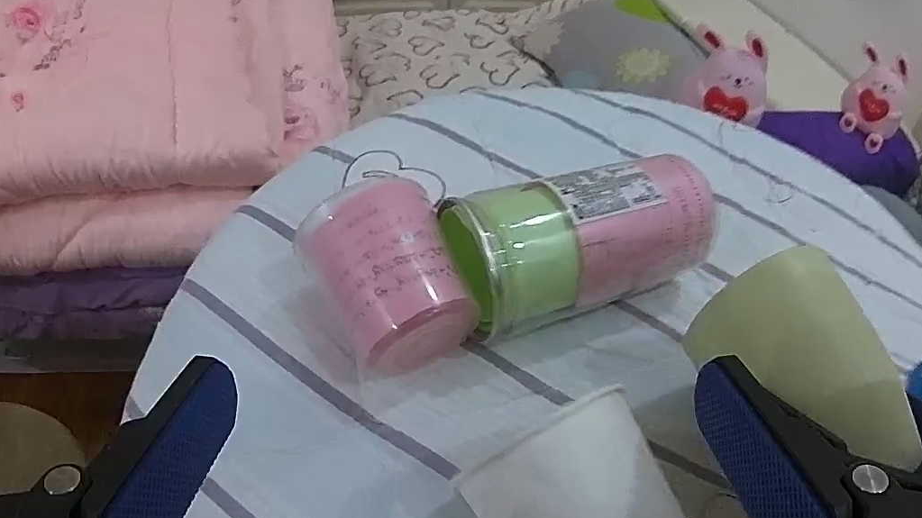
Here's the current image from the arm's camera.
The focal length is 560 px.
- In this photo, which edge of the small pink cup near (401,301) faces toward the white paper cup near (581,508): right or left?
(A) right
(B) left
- (A)
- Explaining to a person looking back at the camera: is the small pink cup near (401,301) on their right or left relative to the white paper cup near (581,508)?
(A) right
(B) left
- (A)
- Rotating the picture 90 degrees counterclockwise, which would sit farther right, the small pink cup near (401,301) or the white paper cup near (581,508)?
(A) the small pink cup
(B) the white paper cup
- (B)
